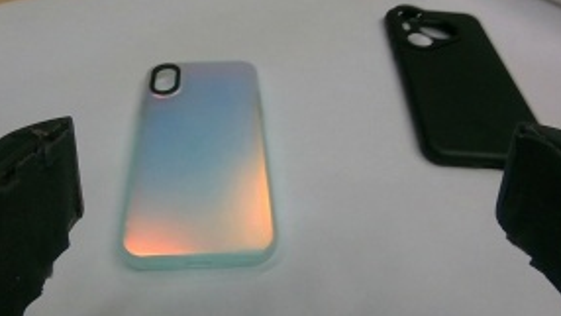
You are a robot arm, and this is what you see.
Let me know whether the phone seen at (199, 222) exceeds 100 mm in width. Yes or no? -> no
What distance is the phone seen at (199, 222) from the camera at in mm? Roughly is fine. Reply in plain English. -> I'd say 202 mm.
